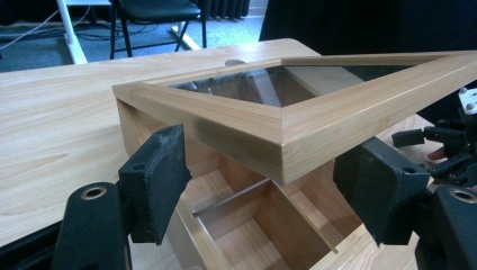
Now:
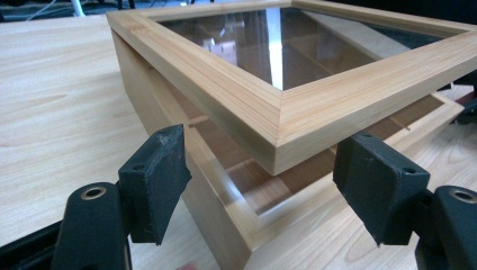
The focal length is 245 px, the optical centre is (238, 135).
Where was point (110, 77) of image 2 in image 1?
[111, 132]
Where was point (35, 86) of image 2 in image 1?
[37, 144]
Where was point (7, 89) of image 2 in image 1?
[9, 149]
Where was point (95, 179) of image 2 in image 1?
hidden
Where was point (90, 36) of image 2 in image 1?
[90, 86]
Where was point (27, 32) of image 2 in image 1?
[28, 82]
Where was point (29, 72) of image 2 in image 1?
[31, 128]
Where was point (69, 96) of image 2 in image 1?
[70, 155]
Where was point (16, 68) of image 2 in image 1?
[18, 124]
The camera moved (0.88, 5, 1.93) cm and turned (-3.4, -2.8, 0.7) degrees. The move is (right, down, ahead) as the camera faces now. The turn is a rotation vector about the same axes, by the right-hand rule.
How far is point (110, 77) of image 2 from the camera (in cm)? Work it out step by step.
Match in image 1: (111, 132)
Lens distortion: small
Without the rotation = (111, 132) rotated by (3.4, 2.8, -0.7) degrees = (125, 119)
Shift in y = 119 - 77 = 42 px
Pixels from centre = 119 - 135 = -16 px
Depth = (focal length * move down - pixels from centre * move ahead) / shift = (245 * 5 - (-16) * 1.93) / 42 = (1225 - (-30.88)) / 42 = 1255.88 / 42 = 29.9 cm
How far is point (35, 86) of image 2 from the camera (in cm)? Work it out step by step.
Match in image 1: (37, 144)
Lens distortion: small
Without the rotation = (37, 144) rotated by (3.4, 2.8, -0.7) degrees = (56, 132)
Shift in y = 132 - 86 = 46 px
Pixels from centre = 132 - 135 = -3 px
Depth = (focal length * move down - pixels from centre * move ahead) / shift = (245 * 5 - (-3) * 1.93) / 46 = (1225 - (-5.79)) / 46 = 1230.79 / 46 = 26.8 cm
